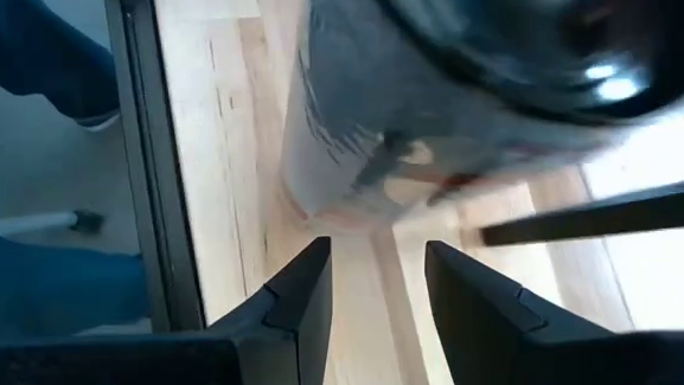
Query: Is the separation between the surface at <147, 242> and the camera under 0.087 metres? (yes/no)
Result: No
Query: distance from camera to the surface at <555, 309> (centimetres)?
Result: 6.6
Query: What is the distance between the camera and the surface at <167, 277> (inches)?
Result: 6.8
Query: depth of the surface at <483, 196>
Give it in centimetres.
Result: 21.3
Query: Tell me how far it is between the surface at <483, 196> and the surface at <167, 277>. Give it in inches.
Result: 6.5
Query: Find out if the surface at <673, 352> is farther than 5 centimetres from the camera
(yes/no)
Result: No
